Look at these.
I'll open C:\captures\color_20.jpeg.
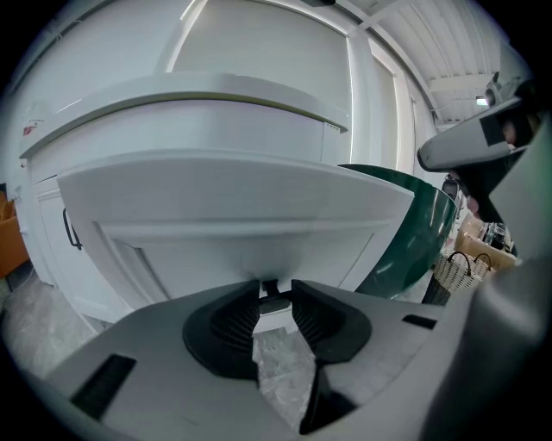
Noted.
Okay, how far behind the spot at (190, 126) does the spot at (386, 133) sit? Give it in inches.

Around 37.7 inches.

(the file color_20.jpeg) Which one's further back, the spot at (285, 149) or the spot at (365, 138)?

The spot at (365, 138).

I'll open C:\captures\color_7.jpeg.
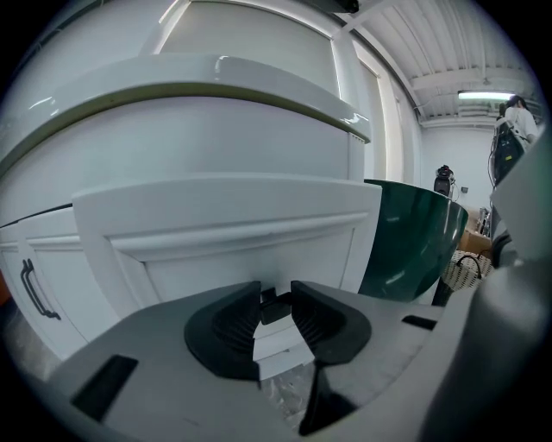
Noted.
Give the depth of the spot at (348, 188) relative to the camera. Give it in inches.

Around 4.1 inches.

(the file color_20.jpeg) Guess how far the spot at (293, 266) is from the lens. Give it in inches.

Around 4.2 inches.

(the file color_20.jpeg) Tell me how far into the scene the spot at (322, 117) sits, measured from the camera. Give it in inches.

Around 8.8 inches.

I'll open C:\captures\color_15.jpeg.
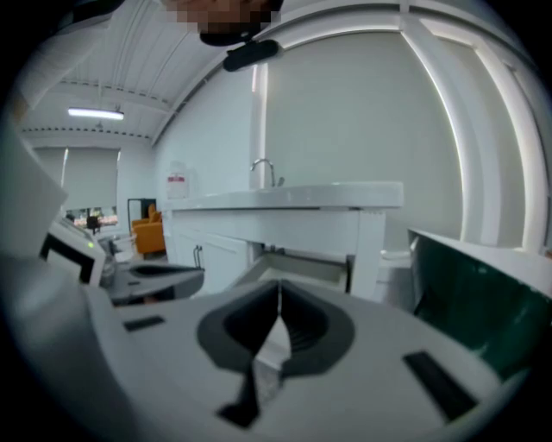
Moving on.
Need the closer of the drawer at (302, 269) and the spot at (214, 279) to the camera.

The drawer at (302, 269).

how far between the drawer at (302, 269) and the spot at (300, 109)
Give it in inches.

Around 45.1 inches.

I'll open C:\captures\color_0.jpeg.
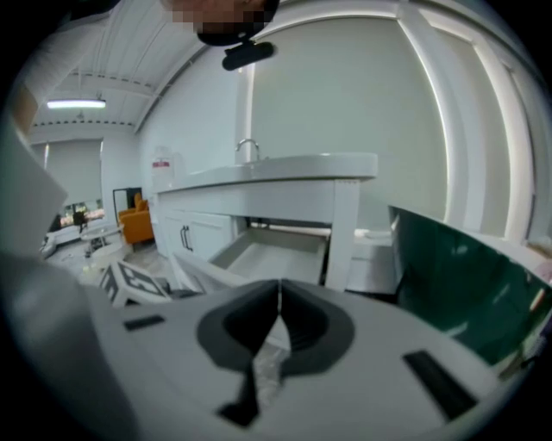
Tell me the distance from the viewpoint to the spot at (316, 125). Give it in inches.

Around 30.8 inches.

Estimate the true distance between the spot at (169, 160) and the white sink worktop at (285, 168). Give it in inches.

Around 66.7 inches.

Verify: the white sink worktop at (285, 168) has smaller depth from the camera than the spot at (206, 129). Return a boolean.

True

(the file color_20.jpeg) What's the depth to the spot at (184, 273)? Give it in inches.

Around 3.1 inches.

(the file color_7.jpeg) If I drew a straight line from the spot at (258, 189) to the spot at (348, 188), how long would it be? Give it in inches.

Around 3.1 inches.

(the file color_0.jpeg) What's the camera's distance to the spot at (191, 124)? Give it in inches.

Around 41.2 inches.

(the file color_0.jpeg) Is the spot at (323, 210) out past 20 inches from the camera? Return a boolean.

False

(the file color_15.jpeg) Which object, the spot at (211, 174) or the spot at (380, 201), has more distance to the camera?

The spot at (211, 174).

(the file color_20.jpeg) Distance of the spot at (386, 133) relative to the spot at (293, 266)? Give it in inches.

Around 77.7 inches.

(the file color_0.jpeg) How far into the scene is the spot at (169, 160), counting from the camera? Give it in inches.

Around 47.0 inches.

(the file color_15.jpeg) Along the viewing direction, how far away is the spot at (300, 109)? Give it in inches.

Around 34.1 inches.

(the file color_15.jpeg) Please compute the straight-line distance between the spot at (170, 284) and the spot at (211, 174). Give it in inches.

Around 52.1 inches.

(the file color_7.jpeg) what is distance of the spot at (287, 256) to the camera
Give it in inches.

Around 4.1 inches.

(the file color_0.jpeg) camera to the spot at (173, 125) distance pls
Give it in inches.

Around 47.5 inches.

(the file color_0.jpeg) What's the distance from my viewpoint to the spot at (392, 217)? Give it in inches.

Around 13.8 inches.

